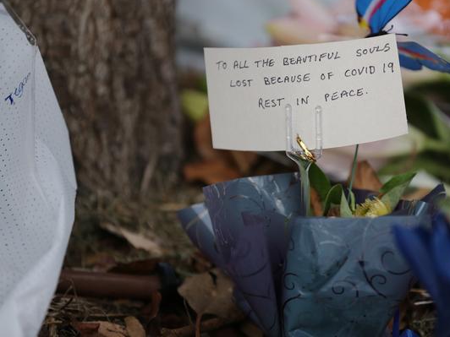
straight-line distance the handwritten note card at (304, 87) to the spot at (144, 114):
8.3 inches.
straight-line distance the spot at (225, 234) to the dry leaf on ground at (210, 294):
2.7 inches.
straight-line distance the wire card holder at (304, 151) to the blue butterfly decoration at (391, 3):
3.4 inches.
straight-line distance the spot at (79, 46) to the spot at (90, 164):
3.0 inches.
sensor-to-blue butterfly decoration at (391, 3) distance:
19.9 inches.
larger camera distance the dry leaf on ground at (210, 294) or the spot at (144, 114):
The spot at (144, 114).
